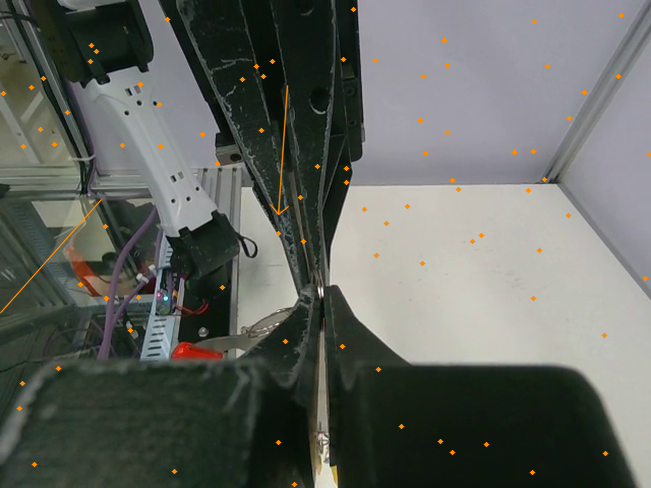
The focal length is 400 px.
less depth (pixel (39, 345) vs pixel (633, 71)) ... pixel (633, 71)
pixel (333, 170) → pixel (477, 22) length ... 65.4 centimeters
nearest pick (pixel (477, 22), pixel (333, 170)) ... pixel (333, 170)
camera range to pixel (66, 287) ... 104.4 centimeters
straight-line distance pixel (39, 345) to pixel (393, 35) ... 110.5 centimeters
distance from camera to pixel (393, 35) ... 67.0 centimeters
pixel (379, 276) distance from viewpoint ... 66.5 centimeters
